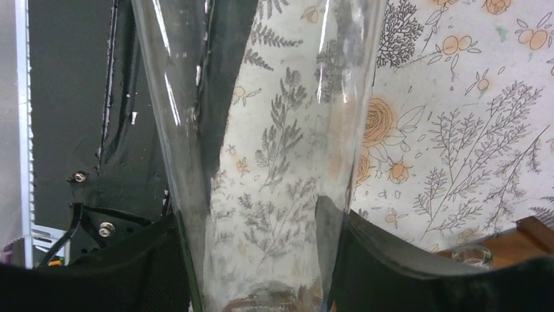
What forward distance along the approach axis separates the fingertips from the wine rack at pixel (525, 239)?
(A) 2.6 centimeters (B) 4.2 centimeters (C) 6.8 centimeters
B
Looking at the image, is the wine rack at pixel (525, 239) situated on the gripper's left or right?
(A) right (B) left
A
